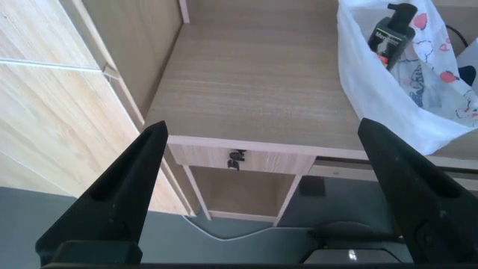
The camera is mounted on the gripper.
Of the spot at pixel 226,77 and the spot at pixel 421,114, the spot at pixel 226,77 is lower.
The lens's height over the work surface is thirty-six centimetres.
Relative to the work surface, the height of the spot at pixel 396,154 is twenty-seven centimetres.
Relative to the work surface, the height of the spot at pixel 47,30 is seventeen centimetres.
